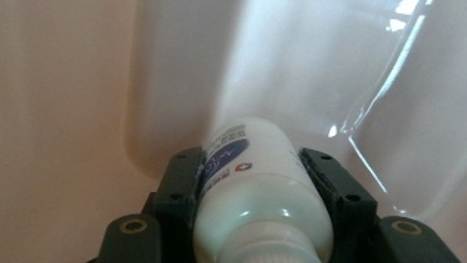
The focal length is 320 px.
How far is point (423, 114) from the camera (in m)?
0.123
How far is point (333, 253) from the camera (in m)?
0.077
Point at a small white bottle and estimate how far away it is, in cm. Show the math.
Pixel: (263, 226)
Endpoints: (195, 228), (331, 228)
Span in pixels = 331 − 195 = 136 px
Real span ≈ 3.1 cm
Depth = focal length × real span ÷ span in pixels = 320 × 3.1 ÷ 136 = 7.3 cm
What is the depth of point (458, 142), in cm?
12.8
